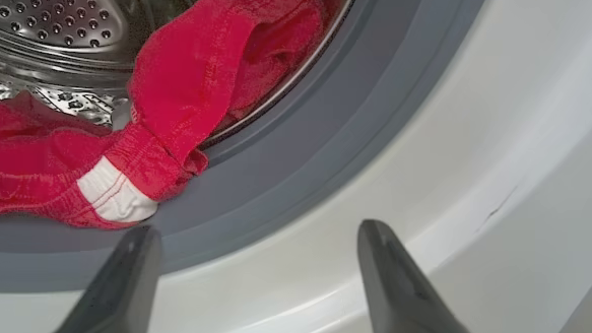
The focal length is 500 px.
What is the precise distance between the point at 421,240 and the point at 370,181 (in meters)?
0.057

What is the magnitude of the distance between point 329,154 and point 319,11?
87mm

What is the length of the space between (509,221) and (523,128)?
0.057 meters

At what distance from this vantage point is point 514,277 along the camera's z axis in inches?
12.12

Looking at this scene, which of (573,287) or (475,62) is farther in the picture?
(573,287)

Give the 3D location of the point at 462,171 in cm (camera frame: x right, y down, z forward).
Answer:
(8.7, 0.3, 26.2)

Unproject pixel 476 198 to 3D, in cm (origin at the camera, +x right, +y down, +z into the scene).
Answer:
(9.8, 1.8, 27.2)

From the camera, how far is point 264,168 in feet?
0.833

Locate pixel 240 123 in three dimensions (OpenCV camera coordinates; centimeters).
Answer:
(-3.0, -2.3, 27.1)

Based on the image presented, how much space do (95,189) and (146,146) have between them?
0.032 metres

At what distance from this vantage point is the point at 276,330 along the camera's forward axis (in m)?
0.295

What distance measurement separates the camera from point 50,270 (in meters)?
0.229

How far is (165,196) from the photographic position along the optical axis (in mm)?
248

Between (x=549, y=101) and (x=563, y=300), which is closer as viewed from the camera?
(x=549, y=101)

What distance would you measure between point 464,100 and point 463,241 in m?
0.090

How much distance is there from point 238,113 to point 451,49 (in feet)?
0.379

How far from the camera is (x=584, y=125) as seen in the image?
9.75 inches

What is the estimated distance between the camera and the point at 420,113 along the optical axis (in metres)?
0.229

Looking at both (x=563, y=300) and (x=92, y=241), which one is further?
(x=563, y=300)

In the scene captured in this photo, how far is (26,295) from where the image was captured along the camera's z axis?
0.790 feet

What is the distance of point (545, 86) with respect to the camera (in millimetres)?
232
